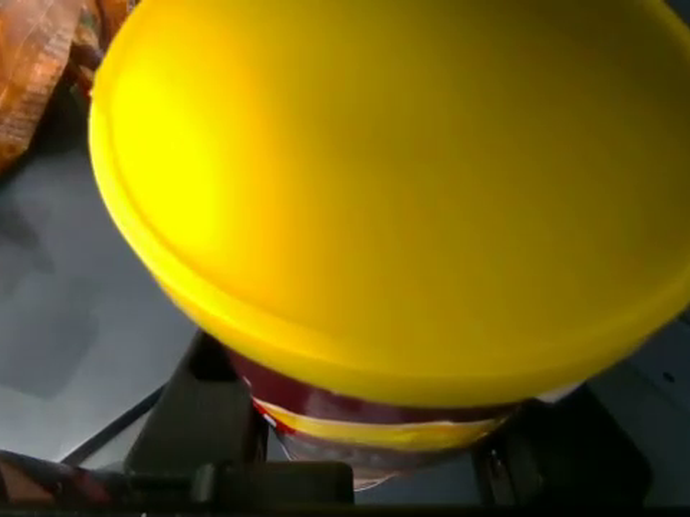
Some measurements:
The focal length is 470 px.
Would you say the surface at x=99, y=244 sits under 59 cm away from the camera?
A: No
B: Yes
B: Yes
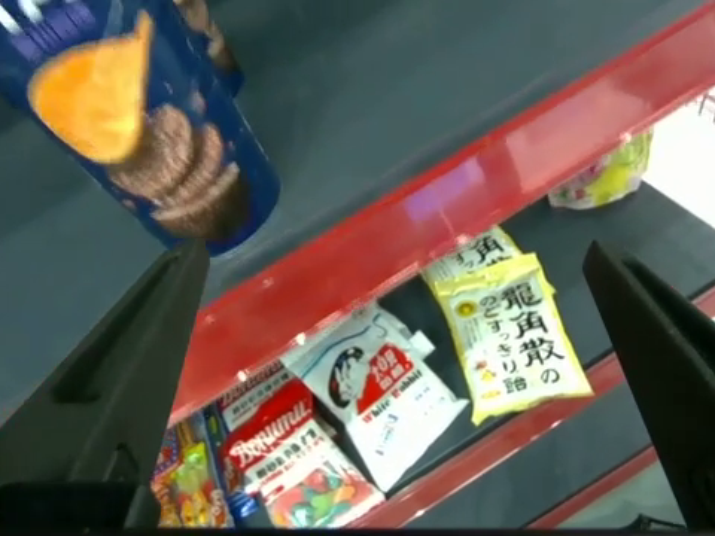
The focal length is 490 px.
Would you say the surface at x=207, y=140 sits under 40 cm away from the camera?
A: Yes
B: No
A: Yes
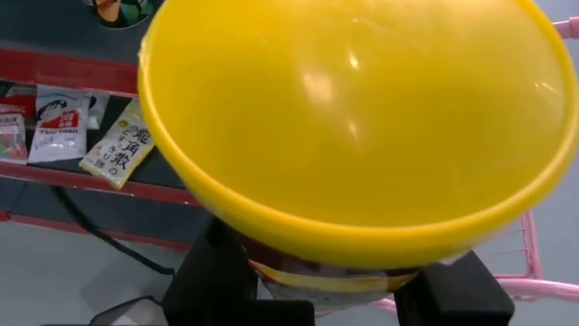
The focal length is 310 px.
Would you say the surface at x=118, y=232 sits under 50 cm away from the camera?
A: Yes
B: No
B: No
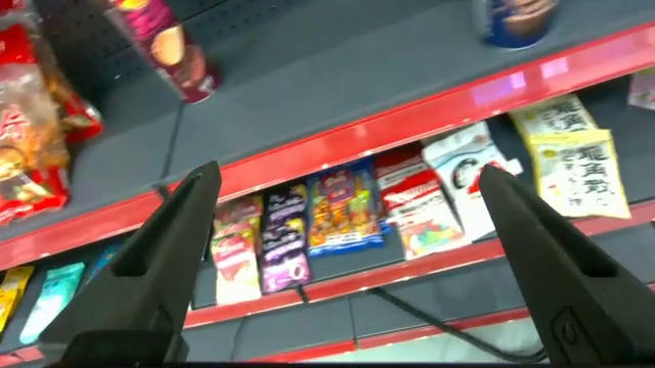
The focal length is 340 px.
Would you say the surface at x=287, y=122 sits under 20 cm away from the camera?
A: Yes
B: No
B: No
